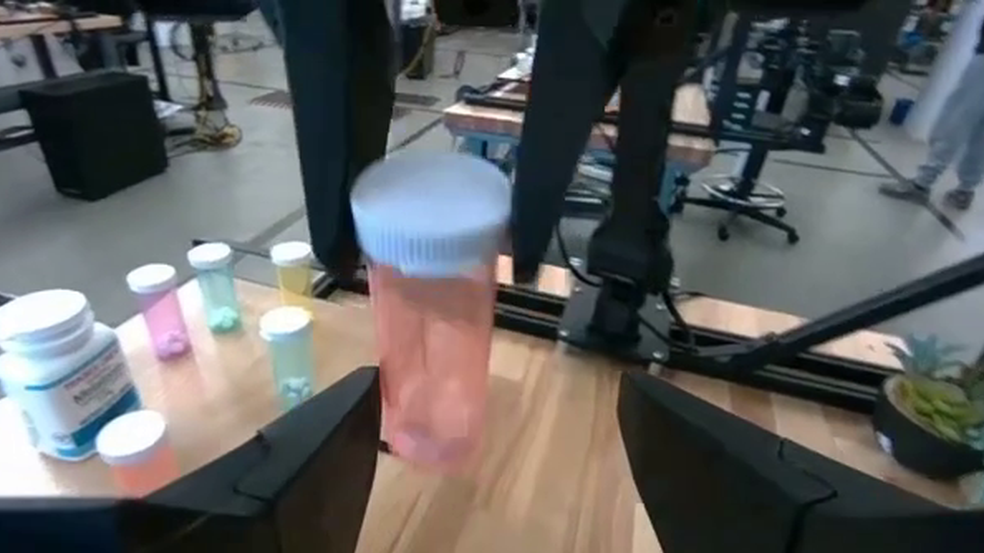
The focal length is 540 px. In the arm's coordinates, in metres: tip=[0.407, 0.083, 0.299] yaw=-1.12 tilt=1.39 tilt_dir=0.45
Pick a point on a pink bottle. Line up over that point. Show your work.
Pink bottle: at (424, 315)
Going straight down, the gripper lands: below the image
Offset right in the image ≈ -0.018 m
Offset up in the image ≈ 0.004 m
Image right, in the arm's axes = (cos(yaw), sin(yaw)) = (cos(-1.12), sin(-1.12)) = (0.436, -0.900)
Image up, in the arm's axes = (-sin(yaw), cos(yaw)) = (0.900, 0.436)
Move = offset right · image right + offset up · image up = -0.018 · (0.436, -0.900) + 0.004 · (0.900, 0.436) = (-0.004, 0.018) m
Goal = tip + move = (0.407, 0.083) + (-0.004, 0.018) = (0.403, 0.101) m
Distance to move = √((-0.004)² + 0.018²) = 0.018 m
Lined up before the move (within 0.02 m)? 0.018 < 0.02, so yes
